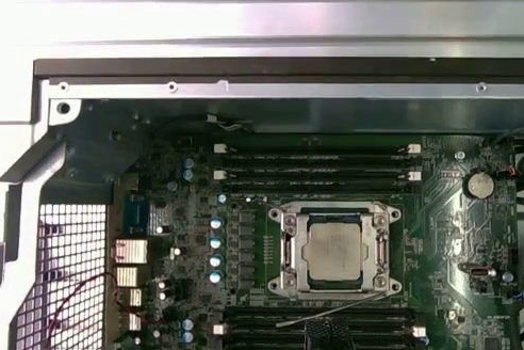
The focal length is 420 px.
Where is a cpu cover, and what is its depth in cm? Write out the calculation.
Location: (375, 254)
Opposite edges: (280, 250), (388, 250)
Size in the image = 388 - 280 = 108 px
Actual size ≈ 8.2 cm
Depth = focal length · actual size / size in the image = 420 · 8.2 / 108 = 31.9 cm
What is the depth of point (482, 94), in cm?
18.6
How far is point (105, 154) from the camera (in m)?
0.249
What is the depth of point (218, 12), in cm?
36.7
